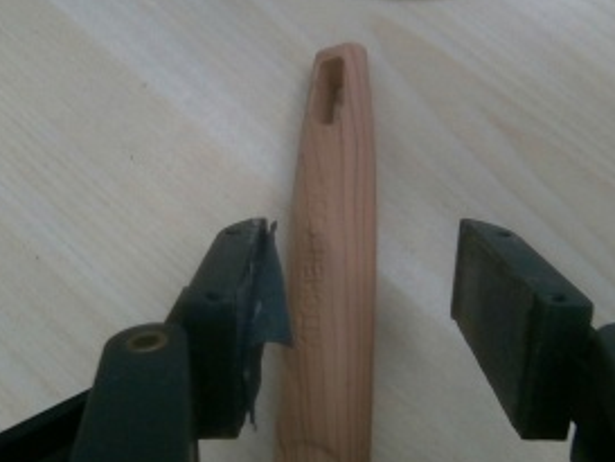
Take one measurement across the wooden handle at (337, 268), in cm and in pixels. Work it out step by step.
Physical size ~ 2.1 cm
Opposite edges: (290, 267), (375, 270)
Size in pixels = sqrt((375 - 290)**2 + (270 - 267)**2) = 85 px
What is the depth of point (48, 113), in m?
0.139
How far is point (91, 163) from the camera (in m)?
0.137
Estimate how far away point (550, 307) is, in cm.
6.9
